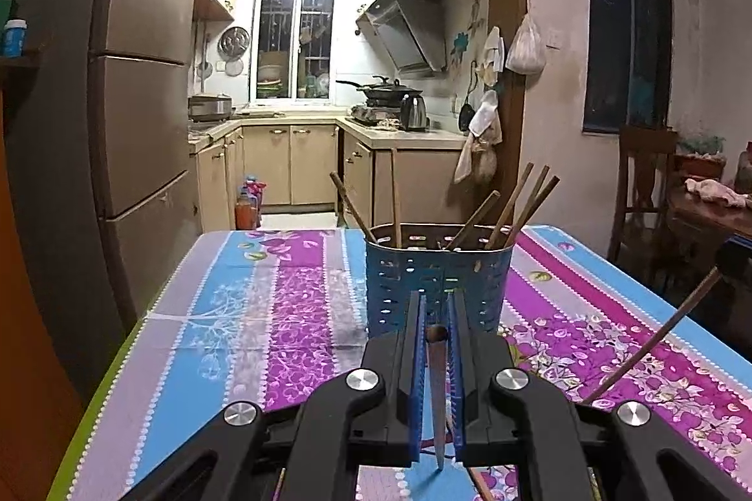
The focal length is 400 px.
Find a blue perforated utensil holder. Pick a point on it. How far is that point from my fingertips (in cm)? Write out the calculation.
Where the fingertips would meet: at (433, 301), depth ≈ 13.1 cm
Blue perforated utensil holder: at (472, 269), depth ≈ 38.5 cm
Forward = object depth - fingertip depth = 38.5 - 13.1 = 25.4 cm
Right of the fingertips ≈ 3.9 cm
Down from the fingertips ≈ 3.6 cm
Straight-line distance = sqrt(forward^2 + right^2 + down^2) = sqrt(25.4^2 + 3.9^2 + 3.6^2) = 25.9 cm
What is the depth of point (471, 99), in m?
2.00
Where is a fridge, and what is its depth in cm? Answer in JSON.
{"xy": [117, 207], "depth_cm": 66.9}
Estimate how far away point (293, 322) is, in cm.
46.9
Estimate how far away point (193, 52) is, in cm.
279.2
